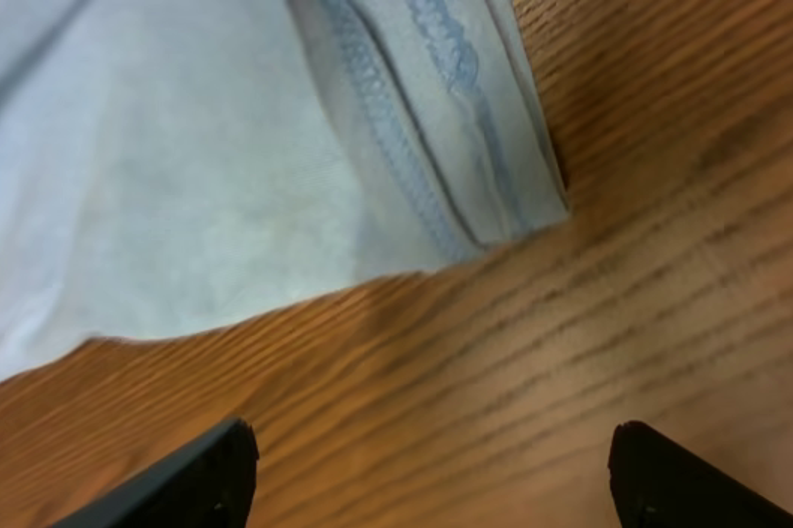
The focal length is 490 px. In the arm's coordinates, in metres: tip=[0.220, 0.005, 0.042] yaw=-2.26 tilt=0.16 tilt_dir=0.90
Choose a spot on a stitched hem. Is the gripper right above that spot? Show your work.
Stitched hem: at (400, 138)
Going straight down, the gripper lands at: (461, 313)
Error right in the picture ≈ -0.017 m
Error up in the picture ≈ 0.049 m
Picture right, in the arm's axes = (cos(yaw), sin(yaw)) = (cos(-2.26), sin(-2.26)) = (-0.636, -0.772)
Picture up, in the arm's axes = (-sin(yaw), cos(yaw)) = (0.772, -0.636)
Move = error right * picture right + error up * picture up = -0.017 * (-0.636, -0.772) + 0.049 * (0.772, -0.636) = (0.049, -0.018) m
Target = tip + move = (0.220, 0.005) + (0.049, -0.018) = (0.269, -0.013) m
Distance to move = sqrt(0.049^2 + (-0.018)^2) = 0.052 m
Lined up (within 0.02 m)? 0.052 >= 0.02, so no
